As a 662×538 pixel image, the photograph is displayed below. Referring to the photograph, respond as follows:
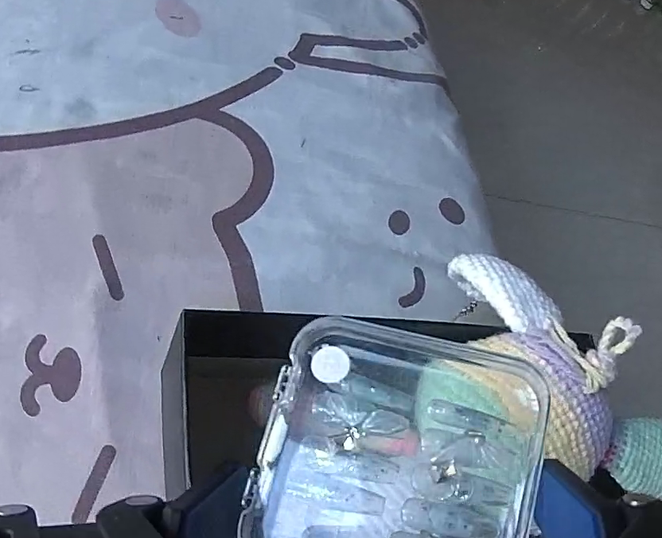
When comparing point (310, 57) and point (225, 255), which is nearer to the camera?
point (225, 255)

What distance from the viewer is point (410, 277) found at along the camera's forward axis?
332 mm

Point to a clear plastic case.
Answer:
(397,469)

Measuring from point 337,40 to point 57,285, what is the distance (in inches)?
10.40

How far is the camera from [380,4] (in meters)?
0.456

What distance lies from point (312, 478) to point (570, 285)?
1.876 ft

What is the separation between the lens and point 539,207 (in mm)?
677

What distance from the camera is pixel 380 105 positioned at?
1.288ft

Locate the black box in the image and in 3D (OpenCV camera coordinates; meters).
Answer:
(176, 390), at (-0.056, 0.042, 0.205)

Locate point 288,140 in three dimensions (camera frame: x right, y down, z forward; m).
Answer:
(-0.026, -0.076, 0.348)

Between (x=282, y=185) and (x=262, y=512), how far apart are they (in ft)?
0.736

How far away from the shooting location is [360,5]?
17.54 inches

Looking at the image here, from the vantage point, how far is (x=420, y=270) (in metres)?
0.337

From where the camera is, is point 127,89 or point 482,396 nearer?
point 482,396

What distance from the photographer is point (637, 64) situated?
1.028 meters

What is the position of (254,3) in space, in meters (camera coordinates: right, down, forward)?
(-0.059, -0.193, 0.401)

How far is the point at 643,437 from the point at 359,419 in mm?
173

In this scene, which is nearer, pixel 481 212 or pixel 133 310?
pixel 133 310

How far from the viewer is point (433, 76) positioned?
438mm
